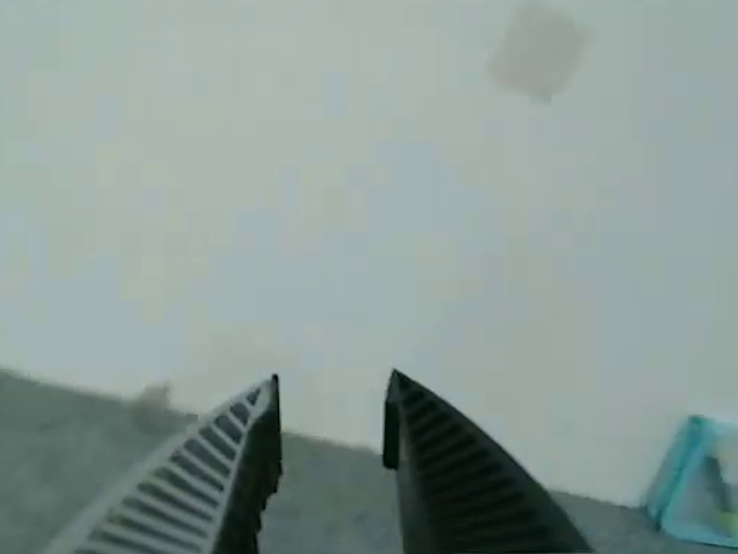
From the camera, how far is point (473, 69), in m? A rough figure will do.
0.41
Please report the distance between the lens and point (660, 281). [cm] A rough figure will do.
52
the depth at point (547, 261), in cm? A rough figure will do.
50
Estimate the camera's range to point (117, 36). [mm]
371
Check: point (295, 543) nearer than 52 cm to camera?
yes
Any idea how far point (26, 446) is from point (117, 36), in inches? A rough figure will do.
10
